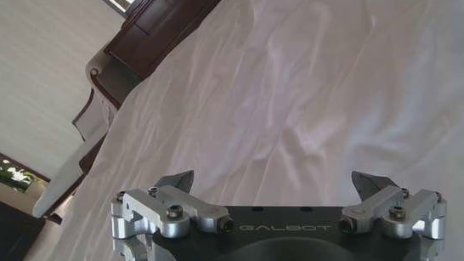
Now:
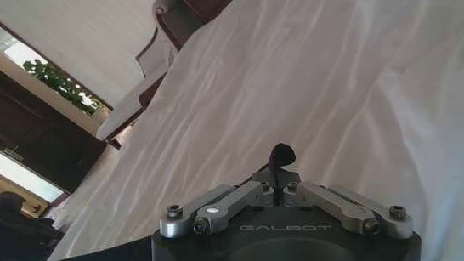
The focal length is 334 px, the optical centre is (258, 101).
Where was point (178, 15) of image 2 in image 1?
[114, 74]
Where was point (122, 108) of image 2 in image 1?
[61, 177]
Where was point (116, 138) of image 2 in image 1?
[55, 212]
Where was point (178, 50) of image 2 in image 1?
[117, 109]
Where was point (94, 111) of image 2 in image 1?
[28, 186]
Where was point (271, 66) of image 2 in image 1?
[204, 116]
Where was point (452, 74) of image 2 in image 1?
[335, 106]
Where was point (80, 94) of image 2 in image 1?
[9, 170]
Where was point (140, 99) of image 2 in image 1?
[81, 164]
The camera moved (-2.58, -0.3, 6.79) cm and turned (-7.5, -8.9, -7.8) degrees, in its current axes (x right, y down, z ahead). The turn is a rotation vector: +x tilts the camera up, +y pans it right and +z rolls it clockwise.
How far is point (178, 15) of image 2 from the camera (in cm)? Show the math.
Match in image 1: (114, 74)
Lens distortion: small
With the camera's turn undone = (114, 74) rotated by (7.5, 8.9, 7.8) degrees = (177, 16)
Parallax in x = 177 - 178 = -1 px, too small to triangulate
Estimated depth ≈ 321.7 cm
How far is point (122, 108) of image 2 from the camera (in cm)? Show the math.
Match in image 1: (61, 177)
Lens distortion: small
With the camera's turn undone = (61, 177) rotated by (7.5, 8.9, 7.8) degrees = (123, 107)
Parallax in x = 123 - 122 = 1 px, too small to triangulate
Estimated depth ≈ 385.6 cm
